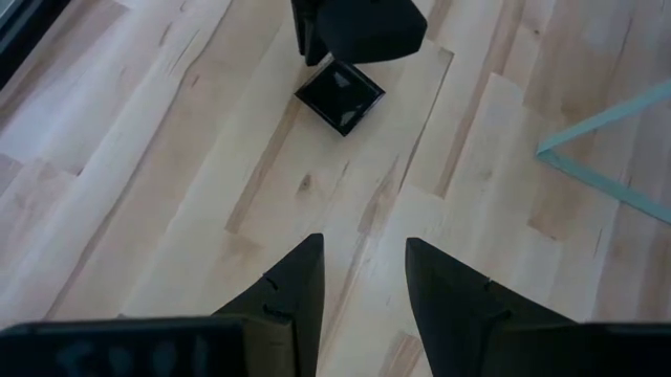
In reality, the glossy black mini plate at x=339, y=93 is 60 mm wide.
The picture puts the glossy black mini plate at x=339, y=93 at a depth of 326 mm.
